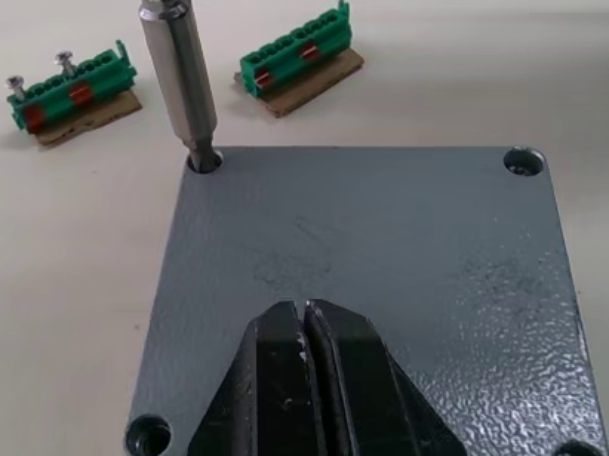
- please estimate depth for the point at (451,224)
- Roughly 11.6 centimeters.
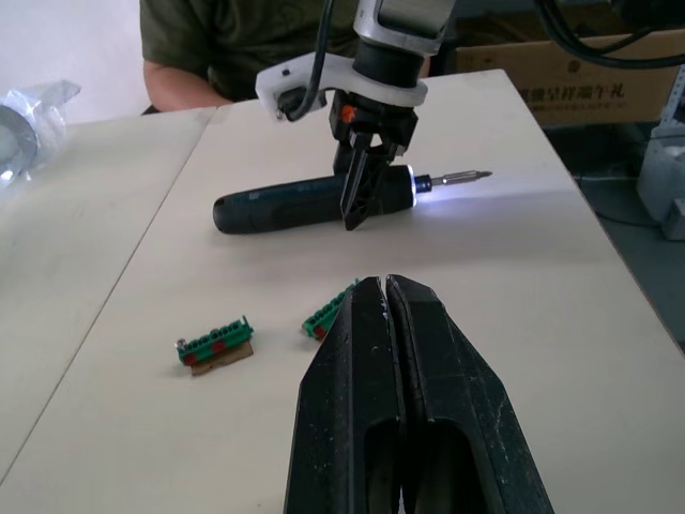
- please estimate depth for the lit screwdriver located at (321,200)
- Roughly 34.4 centimeters.
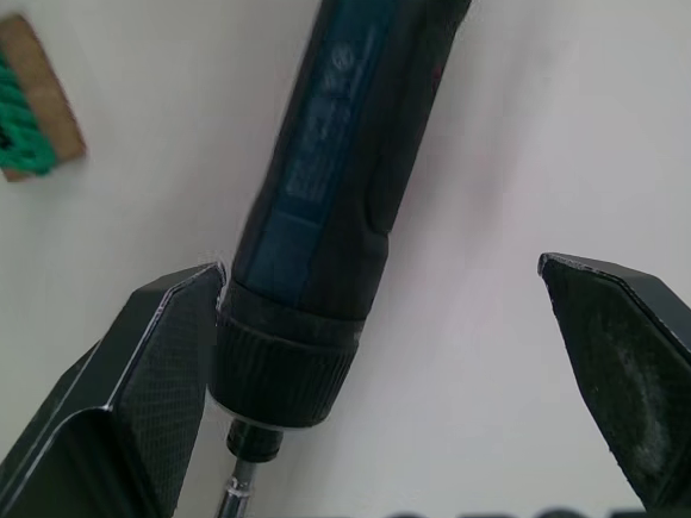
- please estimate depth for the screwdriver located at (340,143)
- Roughly 10.6 centimeters.
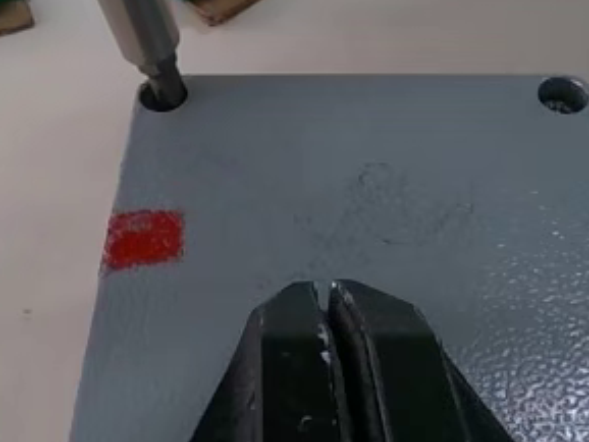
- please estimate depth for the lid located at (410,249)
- Roughly 10.9 centimeters.
